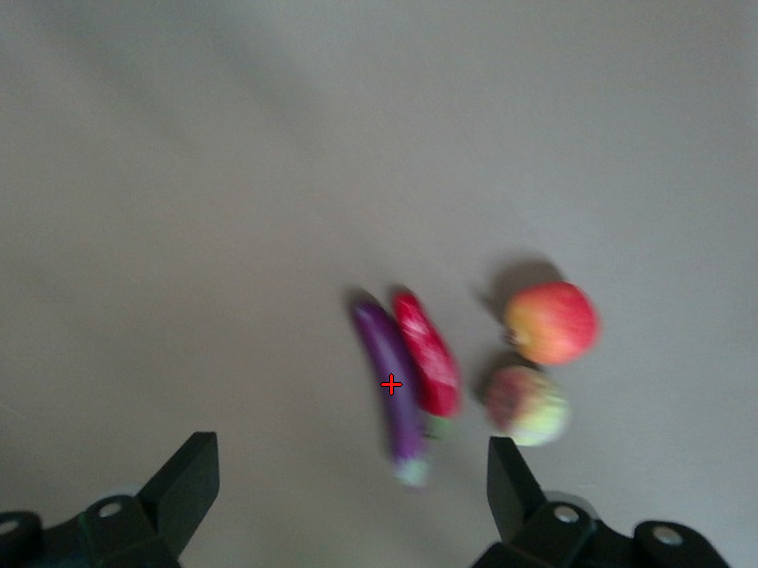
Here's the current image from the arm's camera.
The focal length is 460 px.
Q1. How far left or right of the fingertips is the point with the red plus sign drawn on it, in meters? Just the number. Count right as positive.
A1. 0.019

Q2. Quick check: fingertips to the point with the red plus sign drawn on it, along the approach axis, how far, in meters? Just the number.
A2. 0.300

